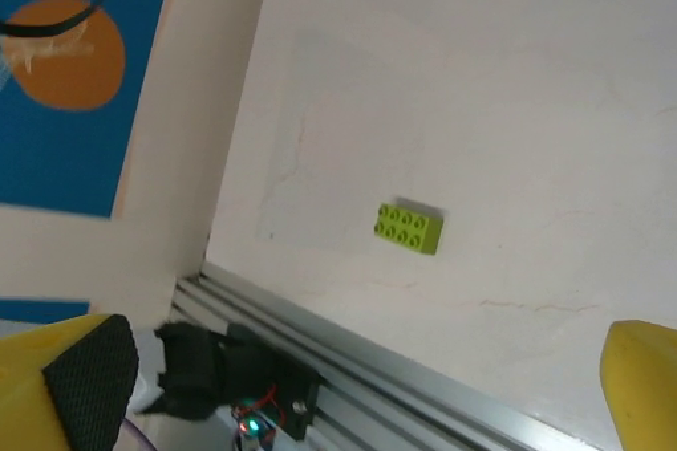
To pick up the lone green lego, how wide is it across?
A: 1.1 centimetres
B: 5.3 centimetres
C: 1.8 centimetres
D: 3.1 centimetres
D
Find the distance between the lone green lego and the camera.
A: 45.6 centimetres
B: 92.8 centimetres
A
